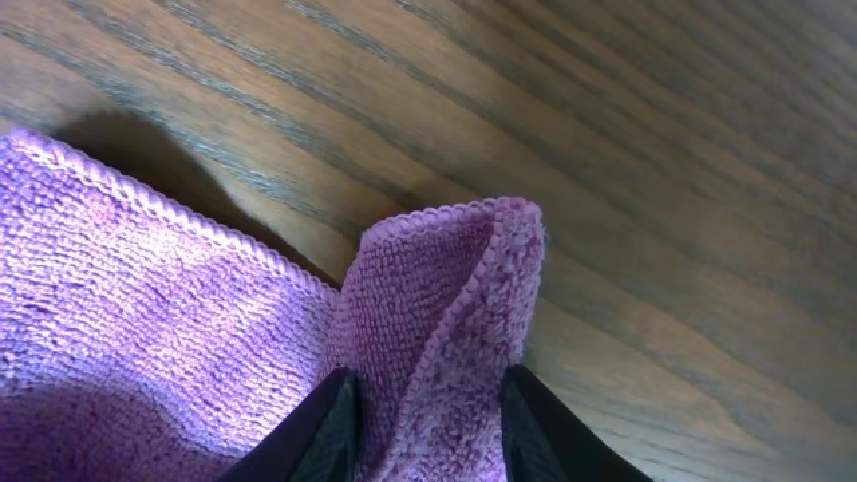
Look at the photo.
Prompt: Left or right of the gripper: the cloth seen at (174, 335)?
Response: Left.

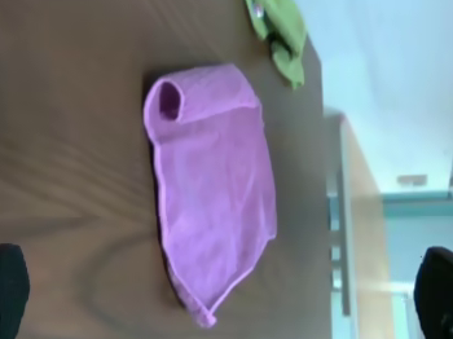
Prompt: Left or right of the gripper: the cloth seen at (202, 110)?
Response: Left.

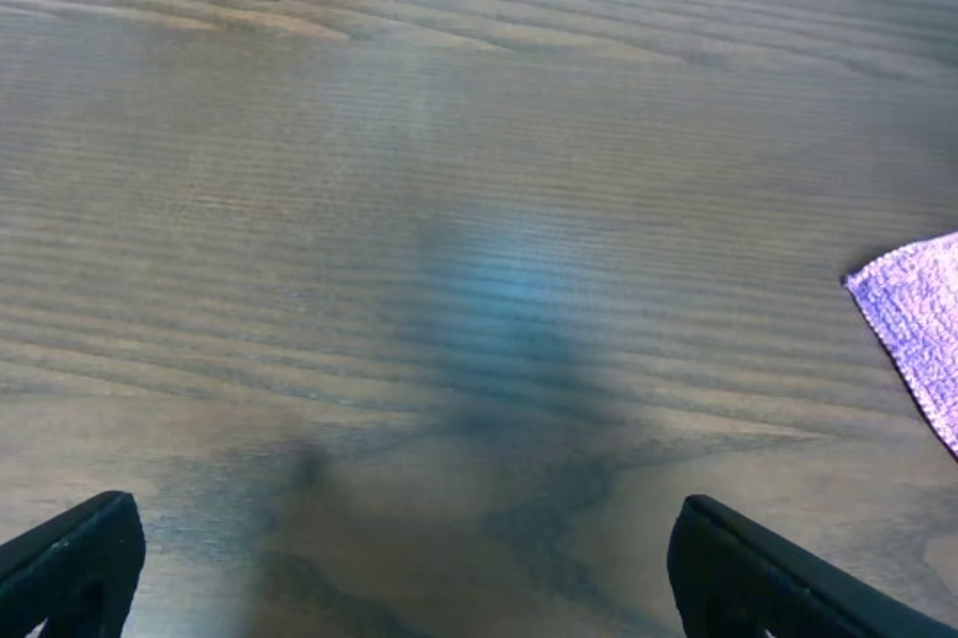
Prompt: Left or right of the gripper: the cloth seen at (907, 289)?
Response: Right.

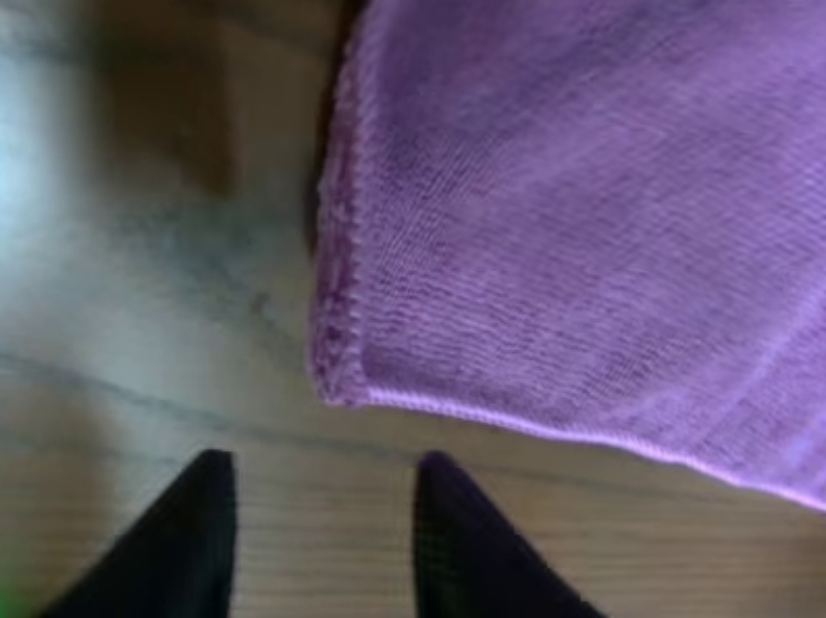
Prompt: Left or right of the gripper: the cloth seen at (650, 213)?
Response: Right.

